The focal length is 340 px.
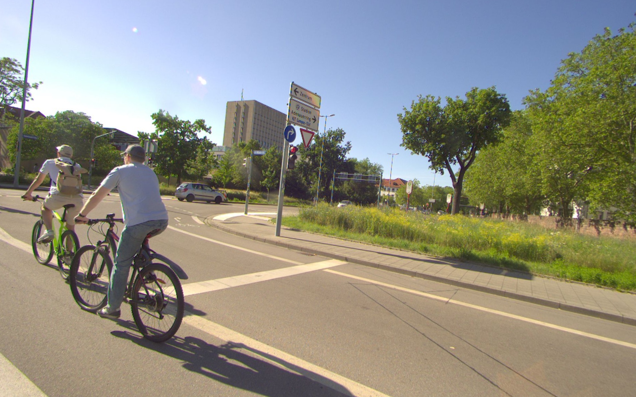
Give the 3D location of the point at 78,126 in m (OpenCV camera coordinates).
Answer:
(-27.60, -8.05, 39.41)

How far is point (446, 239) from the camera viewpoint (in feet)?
42.0

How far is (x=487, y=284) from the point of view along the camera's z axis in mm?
8163

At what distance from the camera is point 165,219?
3328mm

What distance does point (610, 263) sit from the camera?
1032 cm

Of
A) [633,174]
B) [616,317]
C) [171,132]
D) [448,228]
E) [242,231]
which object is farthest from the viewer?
[171,132]

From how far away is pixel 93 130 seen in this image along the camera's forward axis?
38768 millimetres

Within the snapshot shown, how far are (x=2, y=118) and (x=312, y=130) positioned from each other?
67.5 m

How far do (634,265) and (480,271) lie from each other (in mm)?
5053

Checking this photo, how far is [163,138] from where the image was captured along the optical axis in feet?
164

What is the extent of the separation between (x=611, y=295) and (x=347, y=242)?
7.36 m

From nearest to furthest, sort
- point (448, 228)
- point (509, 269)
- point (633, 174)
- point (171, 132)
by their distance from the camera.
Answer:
point (509, 269) → point (448, 228) → point (633, 174) → point (171, 132)

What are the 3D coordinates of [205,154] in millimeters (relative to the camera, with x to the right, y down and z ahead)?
(-17788, -6692, 53933)

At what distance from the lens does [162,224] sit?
328cm

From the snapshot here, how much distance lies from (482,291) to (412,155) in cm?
2194

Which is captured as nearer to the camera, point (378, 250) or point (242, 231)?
point (378, 250)

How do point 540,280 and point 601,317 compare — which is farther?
point 540,280

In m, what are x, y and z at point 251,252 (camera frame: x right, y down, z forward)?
(-1.80, 1.40, 9.18)

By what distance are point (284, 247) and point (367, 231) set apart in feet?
15.5

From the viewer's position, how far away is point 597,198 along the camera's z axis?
1136 inches

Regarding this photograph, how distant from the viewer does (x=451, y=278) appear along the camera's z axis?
27.3ft

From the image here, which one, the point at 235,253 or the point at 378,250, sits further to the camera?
the point at 378,250

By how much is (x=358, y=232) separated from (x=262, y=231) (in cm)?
407
